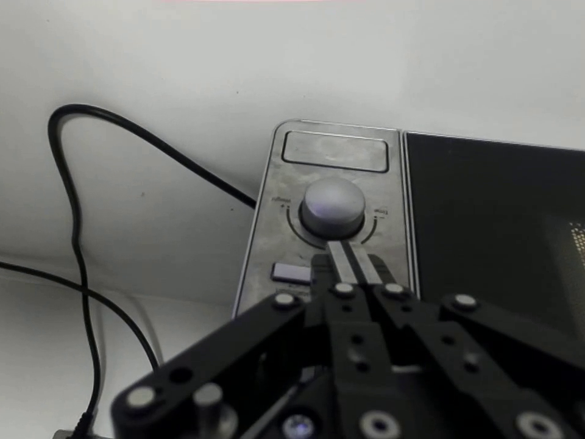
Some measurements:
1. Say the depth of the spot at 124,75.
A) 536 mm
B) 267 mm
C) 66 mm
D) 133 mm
B
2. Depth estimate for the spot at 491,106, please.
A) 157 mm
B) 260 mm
B
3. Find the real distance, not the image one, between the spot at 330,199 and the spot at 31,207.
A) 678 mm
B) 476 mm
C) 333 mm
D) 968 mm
C
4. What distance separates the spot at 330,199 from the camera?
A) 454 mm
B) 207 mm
B
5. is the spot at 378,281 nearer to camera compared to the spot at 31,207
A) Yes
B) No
A
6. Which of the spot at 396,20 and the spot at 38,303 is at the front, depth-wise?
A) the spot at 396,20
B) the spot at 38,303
A
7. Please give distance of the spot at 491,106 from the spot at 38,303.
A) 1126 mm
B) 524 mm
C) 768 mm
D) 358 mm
B
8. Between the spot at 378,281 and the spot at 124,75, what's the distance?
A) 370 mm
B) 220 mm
B
